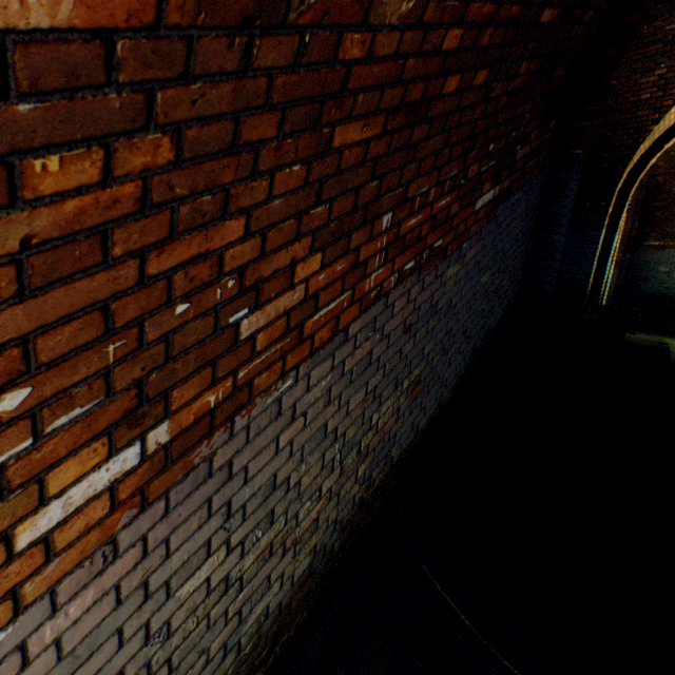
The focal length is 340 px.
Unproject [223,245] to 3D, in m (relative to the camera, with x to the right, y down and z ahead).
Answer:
(-0.36, -0.29, 1.05)

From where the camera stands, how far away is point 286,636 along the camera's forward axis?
1856mm

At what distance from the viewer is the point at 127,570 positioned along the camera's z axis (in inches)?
43.6

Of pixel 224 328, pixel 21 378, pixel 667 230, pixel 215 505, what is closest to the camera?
pixel 21 378

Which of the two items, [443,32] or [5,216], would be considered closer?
[5,216]

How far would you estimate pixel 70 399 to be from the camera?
0.87 metres

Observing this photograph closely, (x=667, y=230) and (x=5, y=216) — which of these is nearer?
(x=5, y=216)

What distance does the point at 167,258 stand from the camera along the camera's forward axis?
0.94 metres

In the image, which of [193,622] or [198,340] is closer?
[198,340]

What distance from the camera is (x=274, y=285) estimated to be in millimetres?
1261

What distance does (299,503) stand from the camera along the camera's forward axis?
170 centimetres

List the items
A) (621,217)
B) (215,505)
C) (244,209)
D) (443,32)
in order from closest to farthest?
(244,209)
(215,505)
(443,32)
(621,217)

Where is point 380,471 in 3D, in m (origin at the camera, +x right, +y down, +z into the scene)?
(0.28, 0.90, 2.25)

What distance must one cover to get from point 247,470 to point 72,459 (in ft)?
2.09

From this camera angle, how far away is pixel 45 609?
956 millimetres

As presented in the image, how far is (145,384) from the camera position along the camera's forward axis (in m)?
1.00

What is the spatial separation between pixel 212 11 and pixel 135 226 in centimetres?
51

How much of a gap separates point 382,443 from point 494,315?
1873mm

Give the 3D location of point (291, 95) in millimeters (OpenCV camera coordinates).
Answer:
(-138, -730, 1018)

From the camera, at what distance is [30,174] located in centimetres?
66

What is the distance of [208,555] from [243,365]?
2.58 ft

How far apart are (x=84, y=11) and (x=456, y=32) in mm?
1519

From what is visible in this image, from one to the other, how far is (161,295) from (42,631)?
102 cm
